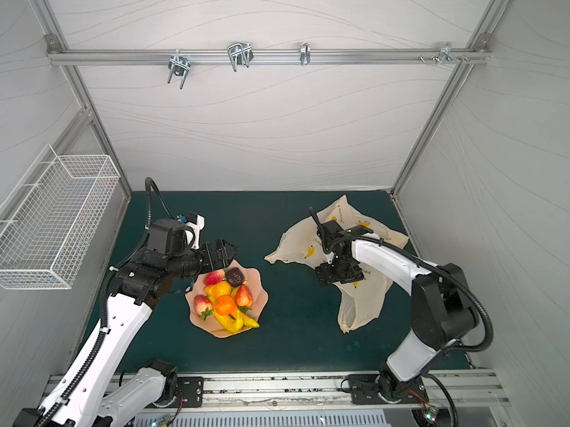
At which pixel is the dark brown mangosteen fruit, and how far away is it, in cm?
(235, 277), 89.6 cm
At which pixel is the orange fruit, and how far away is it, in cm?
(224, 305), 83.0 cm
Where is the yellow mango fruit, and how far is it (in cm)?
(222, 288), 87.9 cm
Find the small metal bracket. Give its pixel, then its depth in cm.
(305, 55), 80.1 cm
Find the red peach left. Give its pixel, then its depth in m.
(203, 305), 0.839 m
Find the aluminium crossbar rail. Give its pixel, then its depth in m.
(259, 55), 0.808 m
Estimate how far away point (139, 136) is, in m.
1.056
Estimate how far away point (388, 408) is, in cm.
73.0
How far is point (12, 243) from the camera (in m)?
0.624
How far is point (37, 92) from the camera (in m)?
0.756
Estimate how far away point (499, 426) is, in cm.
71.2
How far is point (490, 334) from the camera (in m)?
0.427
